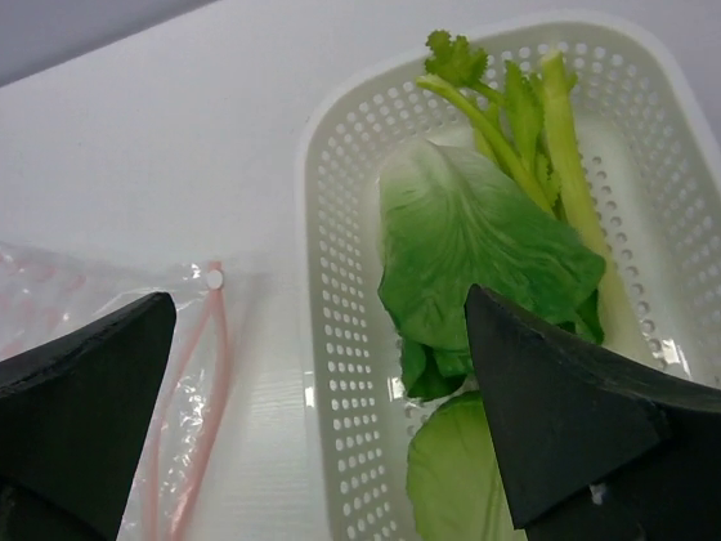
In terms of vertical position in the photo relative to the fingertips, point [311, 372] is further down.
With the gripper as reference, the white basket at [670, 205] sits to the right.
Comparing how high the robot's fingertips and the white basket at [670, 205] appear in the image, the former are lower.
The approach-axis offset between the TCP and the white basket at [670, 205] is 0.129 metres.
